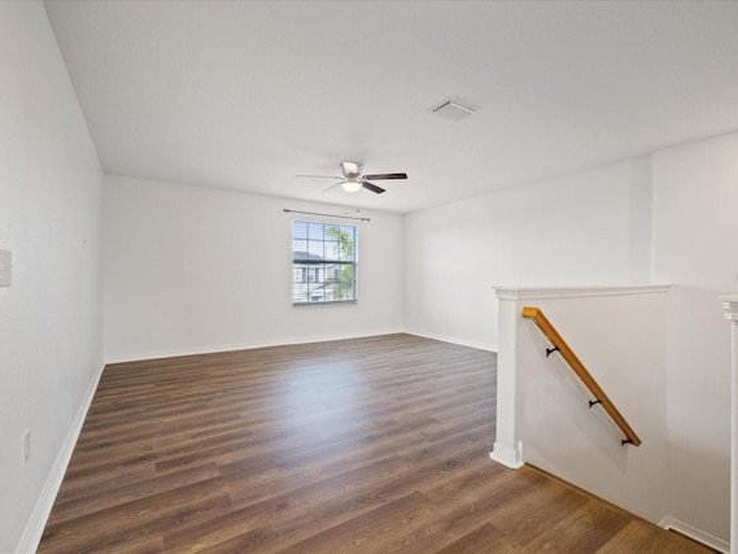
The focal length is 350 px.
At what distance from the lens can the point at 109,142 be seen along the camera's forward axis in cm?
361

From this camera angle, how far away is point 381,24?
6.38 feet

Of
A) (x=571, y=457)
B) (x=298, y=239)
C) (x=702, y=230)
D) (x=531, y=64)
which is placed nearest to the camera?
(x=531, y=64)

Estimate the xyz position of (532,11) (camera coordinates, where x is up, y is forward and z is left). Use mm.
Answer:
(1386, 1826, -850)

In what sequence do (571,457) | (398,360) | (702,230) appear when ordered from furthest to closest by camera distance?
(398,360), (702,230), (571,457)

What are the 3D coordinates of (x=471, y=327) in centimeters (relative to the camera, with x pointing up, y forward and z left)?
(-88, 608, -177)

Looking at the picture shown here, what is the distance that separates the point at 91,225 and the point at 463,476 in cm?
413

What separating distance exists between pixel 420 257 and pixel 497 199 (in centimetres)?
201

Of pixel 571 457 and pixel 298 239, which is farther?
pixel 298 239

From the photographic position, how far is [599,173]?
443 cm

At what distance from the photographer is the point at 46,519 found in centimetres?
171

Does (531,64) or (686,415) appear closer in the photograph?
(531,64)

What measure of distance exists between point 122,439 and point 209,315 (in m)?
2.98

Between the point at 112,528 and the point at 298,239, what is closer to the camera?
the point at 112,528

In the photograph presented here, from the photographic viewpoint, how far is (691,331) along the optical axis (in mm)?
3552

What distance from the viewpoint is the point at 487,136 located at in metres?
3.45

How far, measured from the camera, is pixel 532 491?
2020 mm

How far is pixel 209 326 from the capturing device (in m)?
5.43

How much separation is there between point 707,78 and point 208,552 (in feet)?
13.5

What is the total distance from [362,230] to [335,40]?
4954 millimetres

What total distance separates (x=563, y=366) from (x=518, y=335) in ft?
2.15

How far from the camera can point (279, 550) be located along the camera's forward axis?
61.1 inches

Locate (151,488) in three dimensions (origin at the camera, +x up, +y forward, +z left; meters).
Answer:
(-1.21, 1.99, 1.24)
